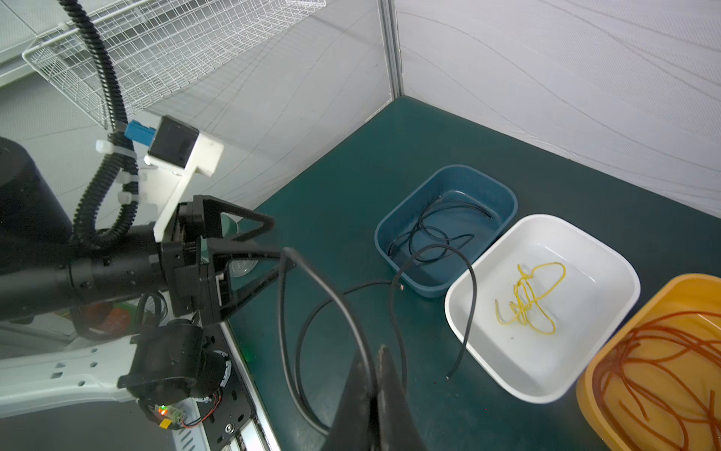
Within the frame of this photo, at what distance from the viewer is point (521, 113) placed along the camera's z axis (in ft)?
1.912

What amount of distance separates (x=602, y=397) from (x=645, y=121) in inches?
16.54

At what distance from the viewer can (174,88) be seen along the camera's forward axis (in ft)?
1.541

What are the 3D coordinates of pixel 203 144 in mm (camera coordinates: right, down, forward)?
(-139, -56, 207)

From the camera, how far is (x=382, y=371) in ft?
0.259

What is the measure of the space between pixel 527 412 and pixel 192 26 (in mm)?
757

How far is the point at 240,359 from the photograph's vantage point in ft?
1.462

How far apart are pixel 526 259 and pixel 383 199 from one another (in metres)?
0.303

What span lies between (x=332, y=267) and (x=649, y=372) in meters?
0.483

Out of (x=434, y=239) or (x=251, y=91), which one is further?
(x=251, y=91)

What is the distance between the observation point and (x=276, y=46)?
1.808 ft

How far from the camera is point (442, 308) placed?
0.424 m

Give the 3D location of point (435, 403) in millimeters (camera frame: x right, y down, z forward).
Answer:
(87, 244, 355)

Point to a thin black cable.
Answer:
[324, 288]

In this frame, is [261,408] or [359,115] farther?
[359,115]

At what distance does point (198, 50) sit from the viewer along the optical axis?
18.28 inches

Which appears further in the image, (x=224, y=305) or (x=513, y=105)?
(x=513, y=105)

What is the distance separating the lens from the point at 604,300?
365mm
